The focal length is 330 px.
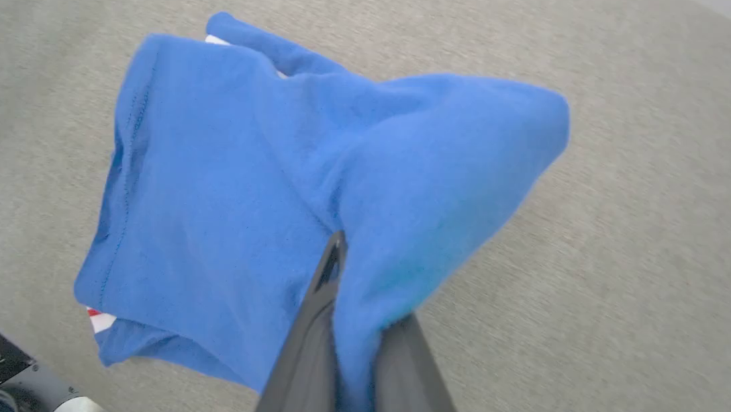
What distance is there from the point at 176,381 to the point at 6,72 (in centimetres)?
25.3

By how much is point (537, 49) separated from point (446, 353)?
0.21 metres

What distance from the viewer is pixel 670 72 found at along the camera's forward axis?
239 millimetres

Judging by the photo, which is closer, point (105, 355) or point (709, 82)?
point (105, 355)

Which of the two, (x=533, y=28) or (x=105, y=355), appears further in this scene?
(x=533, y=28)

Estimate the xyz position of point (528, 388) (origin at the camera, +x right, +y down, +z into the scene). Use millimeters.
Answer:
(90, 100, 184)

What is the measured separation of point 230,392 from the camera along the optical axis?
184 mm

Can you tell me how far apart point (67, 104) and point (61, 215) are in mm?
78

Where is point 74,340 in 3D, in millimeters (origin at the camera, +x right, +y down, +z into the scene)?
(-173, 80, 188)

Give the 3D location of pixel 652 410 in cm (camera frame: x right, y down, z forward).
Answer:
(16.0, 11.4, 18.2)

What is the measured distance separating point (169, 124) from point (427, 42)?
0.18m

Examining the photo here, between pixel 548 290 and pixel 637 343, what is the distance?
0.06 metres

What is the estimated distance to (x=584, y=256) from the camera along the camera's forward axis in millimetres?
199

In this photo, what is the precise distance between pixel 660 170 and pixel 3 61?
0.47 meters

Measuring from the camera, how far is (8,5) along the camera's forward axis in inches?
9.11

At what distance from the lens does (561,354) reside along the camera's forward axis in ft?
0.61

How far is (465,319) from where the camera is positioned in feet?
0.63

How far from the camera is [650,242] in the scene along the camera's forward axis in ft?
0.67

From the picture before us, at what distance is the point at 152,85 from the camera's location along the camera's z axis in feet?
0.61

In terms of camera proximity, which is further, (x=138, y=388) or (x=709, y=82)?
(x=709, y=82)

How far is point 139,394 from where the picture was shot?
18.5 cm
